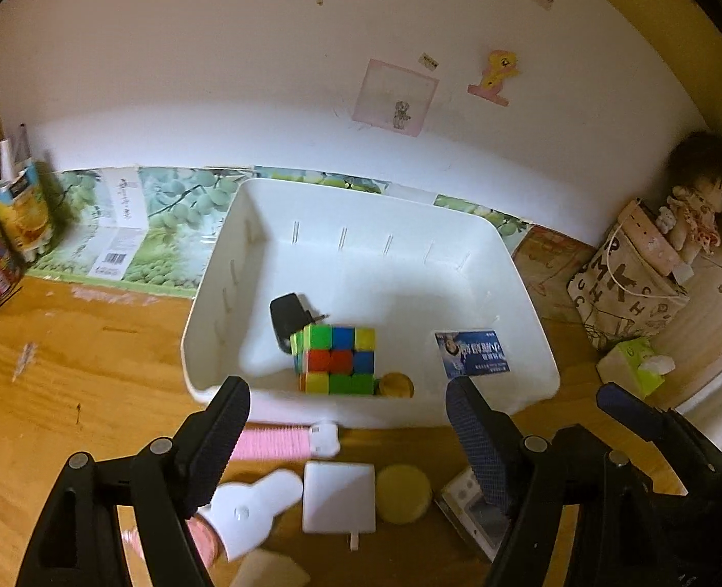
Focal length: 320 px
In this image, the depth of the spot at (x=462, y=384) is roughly 10.3 centimeters.
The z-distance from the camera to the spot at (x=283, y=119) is 27.6 centimeters.
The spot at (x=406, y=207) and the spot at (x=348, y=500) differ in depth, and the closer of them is the spot at (x=348, y=500).
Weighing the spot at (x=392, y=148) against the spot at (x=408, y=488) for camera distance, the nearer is the spot at (x=408, y=488).
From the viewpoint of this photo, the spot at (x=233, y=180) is 31.9 centimeters away.
